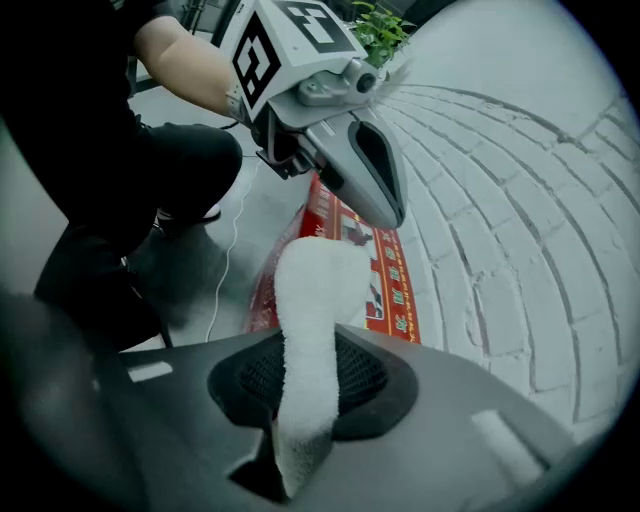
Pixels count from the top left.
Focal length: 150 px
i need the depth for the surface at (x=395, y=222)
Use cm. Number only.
11.3
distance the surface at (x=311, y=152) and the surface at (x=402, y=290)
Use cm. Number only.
20.4
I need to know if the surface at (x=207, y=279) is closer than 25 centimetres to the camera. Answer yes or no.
No.
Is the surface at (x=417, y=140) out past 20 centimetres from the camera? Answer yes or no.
Yes.
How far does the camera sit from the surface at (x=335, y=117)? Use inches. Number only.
3.5
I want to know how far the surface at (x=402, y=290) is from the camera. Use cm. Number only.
19.6
